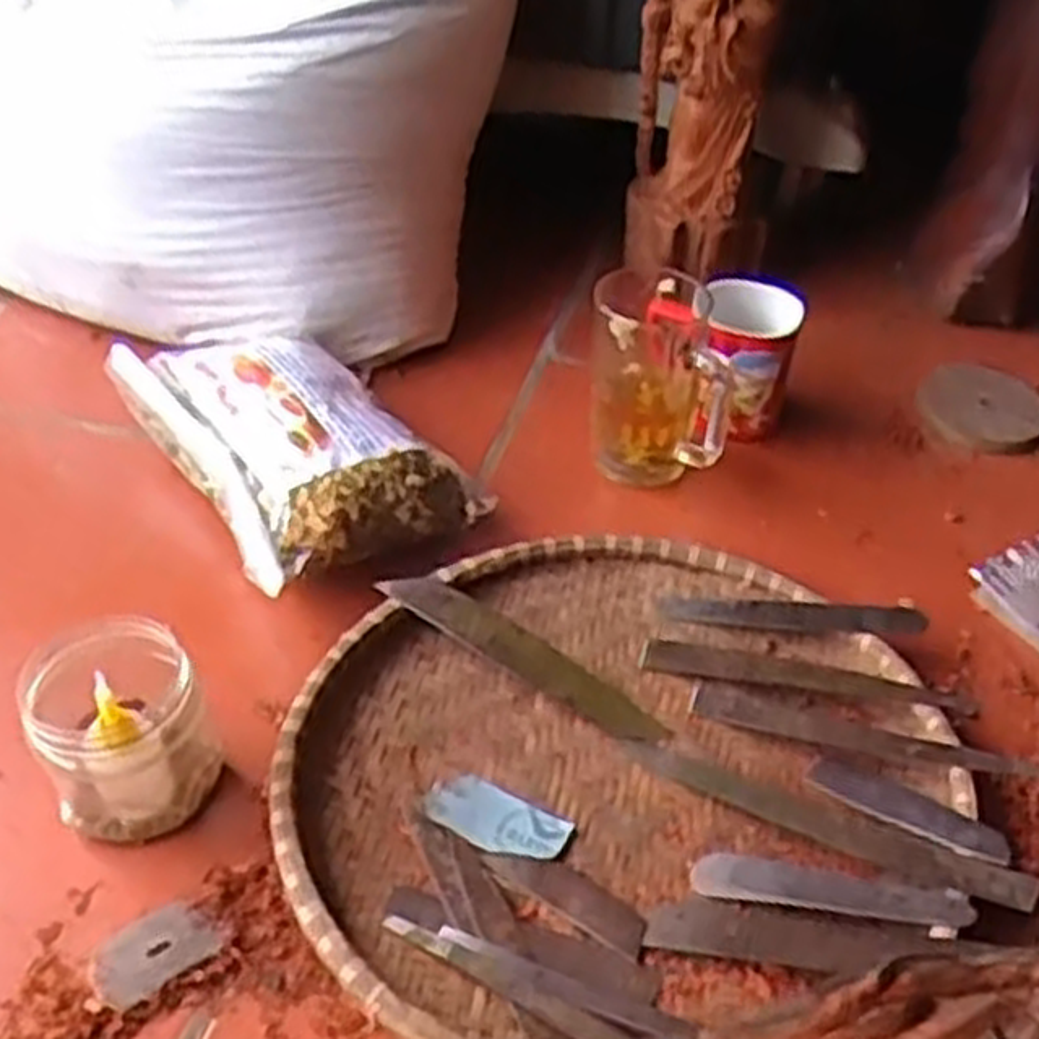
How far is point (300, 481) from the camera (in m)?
0.72
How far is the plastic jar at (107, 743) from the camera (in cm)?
56.7
